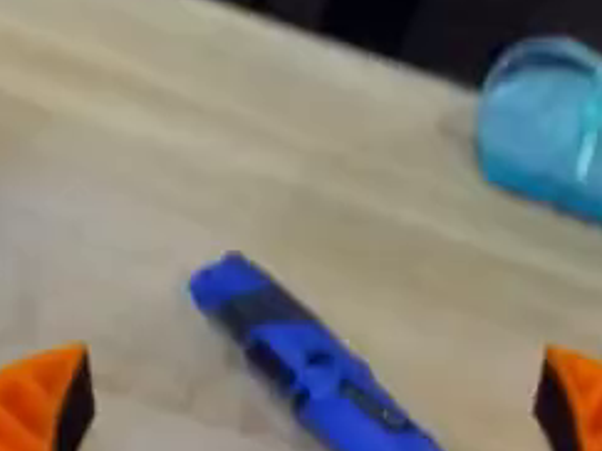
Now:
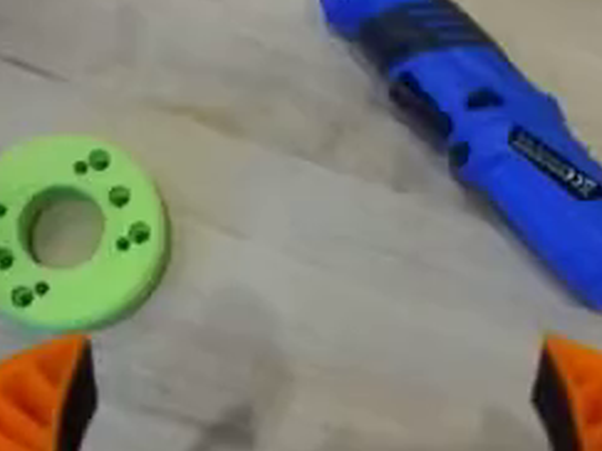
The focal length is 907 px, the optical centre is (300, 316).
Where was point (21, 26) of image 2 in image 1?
out of view
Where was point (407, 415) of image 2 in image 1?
out of view
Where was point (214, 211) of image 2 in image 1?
out of view
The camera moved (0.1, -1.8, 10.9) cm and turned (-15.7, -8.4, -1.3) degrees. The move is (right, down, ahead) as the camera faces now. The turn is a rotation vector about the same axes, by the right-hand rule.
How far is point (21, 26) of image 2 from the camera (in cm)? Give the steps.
Same point in image 1: out of view, so can't triangulate
Depth ≈ 43.6 cm
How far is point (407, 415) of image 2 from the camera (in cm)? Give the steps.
Same point in image 1: out of view, so can't triangulate
Depth ≈ 42.5 cm
